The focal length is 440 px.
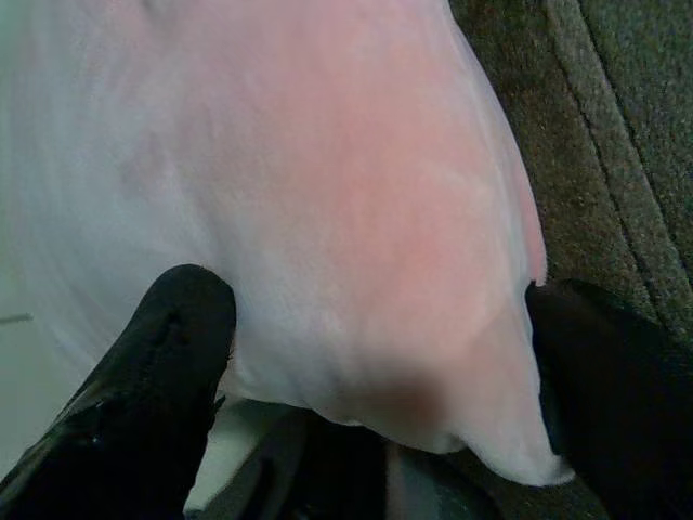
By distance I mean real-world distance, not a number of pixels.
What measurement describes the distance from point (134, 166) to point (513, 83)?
0.297 ft

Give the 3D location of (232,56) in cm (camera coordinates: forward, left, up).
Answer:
(8.9, 2.4, 4.2)

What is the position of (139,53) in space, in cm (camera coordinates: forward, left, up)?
(10.0, 4.9, 4.7)

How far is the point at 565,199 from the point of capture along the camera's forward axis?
9.9 centimetres

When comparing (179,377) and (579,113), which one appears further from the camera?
(579,113)

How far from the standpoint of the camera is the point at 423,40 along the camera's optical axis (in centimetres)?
8.0

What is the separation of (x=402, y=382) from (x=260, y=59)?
2.70 inches

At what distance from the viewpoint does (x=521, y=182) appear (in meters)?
0.08

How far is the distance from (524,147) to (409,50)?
4.0cm

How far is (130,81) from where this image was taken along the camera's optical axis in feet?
0.33

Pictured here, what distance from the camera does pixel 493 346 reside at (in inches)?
2.97

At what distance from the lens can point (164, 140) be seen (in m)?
0.10

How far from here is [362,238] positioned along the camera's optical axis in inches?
2.99

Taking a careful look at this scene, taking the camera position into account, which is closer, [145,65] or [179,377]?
[179,377]

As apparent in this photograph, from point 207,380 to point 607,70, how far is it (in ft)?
0.31

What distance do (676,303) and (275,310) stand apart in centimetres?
8.0

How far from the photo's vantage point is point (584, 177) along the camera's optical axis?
9.5cm

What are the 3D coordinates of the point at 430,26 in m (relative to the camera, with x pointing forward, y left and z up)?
(0.080, -0.015, 0.043)

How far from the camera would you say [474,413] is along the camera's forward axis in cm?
7.7

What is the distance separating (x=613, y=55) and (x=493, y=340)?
0.06m

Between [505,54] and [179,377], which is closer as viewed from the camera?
[179,377]
